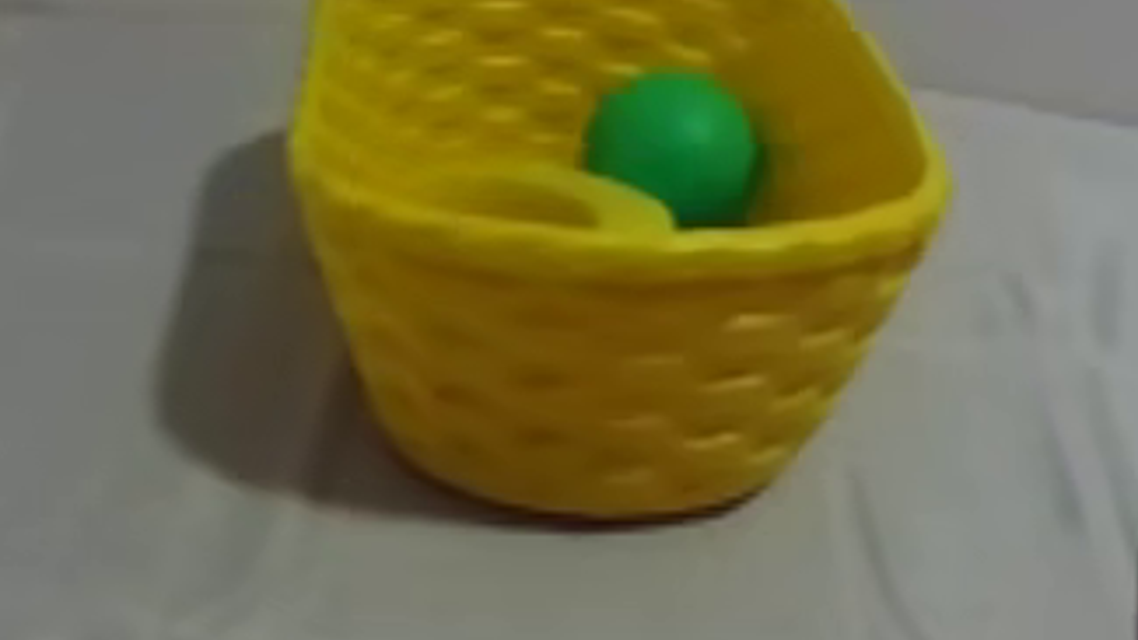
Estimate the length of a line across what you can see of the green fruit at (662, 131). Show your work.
Real size ≈ 6.6 cm
Edges: (607, 98), (754, 186)
Apparent size = √((754 - 607)² + (186 - 98)²) = 171 px
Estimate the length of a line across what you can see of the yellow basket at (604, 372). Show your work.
Real size ≈ 17.1 cm
Edges: (293, 161), (906, 276)
Apparent size = √((906 - 293)² + (276 - 161)²) = 624 px
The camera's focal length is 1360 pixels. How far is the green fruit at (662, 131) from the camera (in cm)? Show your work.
Depth = focal length × real size / apparent size = 1360 × 6.6 / 171 = 52.5 cm
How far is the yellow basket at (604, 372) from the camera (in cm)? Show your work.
Depth = focal length × real size / apparent size = 1360 × 17.1 / 624 = 37.3 cm
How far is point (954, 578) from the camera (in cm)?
40.2
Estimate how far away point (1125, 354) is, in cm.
48.8
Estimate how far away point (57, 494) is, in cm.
42.8
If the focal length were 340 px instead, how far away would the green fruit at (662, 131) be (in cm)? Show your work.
Depth = focal length × real size / apparent size = 340 × 6.6 / 171 = 13.1 cm
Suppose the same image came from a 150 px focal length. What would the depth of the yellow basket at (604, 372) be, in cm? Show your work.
Depth = focal length × real size / apparent size = 150 × 17.1 / 624 = 4.1 cm
